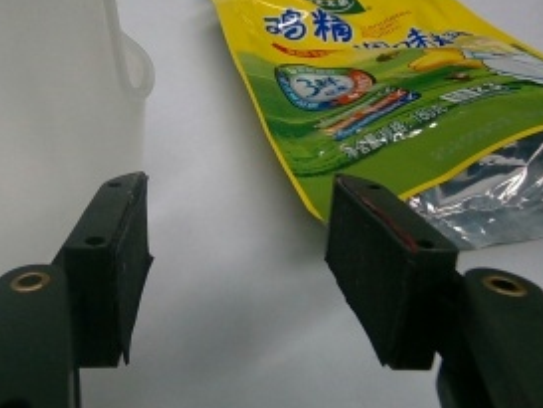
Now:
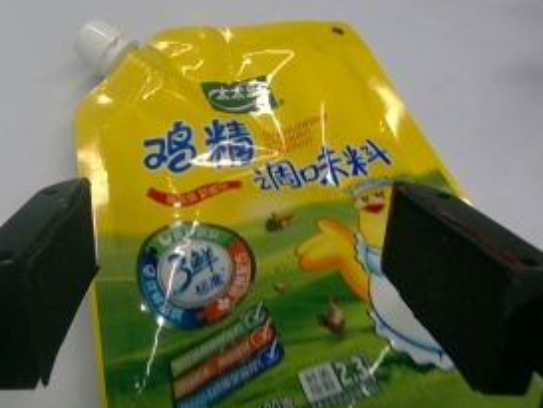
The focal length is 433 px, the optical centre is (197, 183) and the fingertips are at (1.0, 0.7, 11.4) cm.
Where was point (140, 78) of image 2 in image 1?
out of view
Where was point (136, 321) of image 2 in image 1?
[283, 102]
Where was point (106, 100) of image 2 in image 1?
out of view
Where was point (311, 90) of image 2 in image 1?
[392, 2]
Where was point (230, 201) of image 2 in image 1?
[339, 56]
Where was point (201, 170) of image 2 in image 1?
[311, 40]
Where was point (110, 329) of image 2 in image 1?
[265, 100]
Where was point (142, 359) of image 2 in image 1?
[293, 124]
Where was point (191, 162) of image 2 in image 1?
[303, 34]
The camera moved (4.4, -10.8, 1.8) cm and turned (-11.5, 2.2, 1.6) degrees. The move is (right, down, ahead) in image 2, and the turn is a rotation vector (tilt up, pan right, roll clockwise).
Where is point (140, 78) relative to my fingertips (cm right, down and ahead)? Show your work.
In image 1: out of view, so can't triangulate
Estimated depth ≈ 18.7 cm
Right of the camera = (x - centre x) × depth / focal length = (140 - 197) × 18.7 / 433 = -2.5 cm
Down from the camera = (y - centre y) × depth / focal length = (78 - 183) × 18.7 / 433 = -4.5 cm
From the fingertips = (right, down, depth) - fingertips = (-2.5, -4.5, 18.7) - (1.0, 0.7, 11.4) = (-3.5, -5.2, 7.3) cm
Would closing now pinch that exact spot? no
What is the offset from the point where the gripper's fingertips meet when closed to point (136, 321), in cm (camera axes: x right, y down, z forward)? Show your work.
In image 1: (283, 102)
Lens distortion: small
Corrected for the turn = (283, 102) rotated by (11.5, -2.2, -1.6) degrees = (267, 6)
Shift in y = 6 - 321 = -315 px
Pixels from centre = 6 - 183 = -177 px
Depth = (focal length × move down - pixels from centre × move ahead) / shift = (433 × (-10.8) - (-177) × 1.8) / (-315) = (-4676.4 - (-318.6)) / (-315) = -4357.8 / (-315) = 13.8 cm
Right of the camera = (x - centre x) × depth / focal length = (136 - 197) × 13.8 / 433 = -1.9 cm
Down from the camera = (y - centre y) × depth / focal length = (321 - 183) × 13.8 / 433 = 4.4 cm
From the fingertips = (right, down, depth) - fingertips = (-1.9, 4.4, 13.8) - (1.0, 0.7, 11.4) = (-2.9, 3.7, 2.4) cm
Would closing now pinch that exact spot? no
